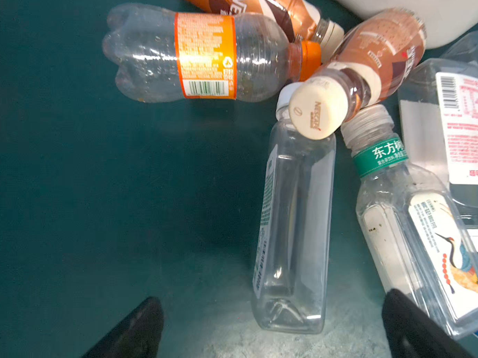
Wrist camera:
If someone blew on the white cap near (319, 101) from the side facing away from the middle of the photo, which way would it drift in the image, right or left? left
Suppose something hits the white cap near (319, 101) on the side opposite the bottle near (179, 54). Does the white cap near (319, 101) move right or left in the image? left
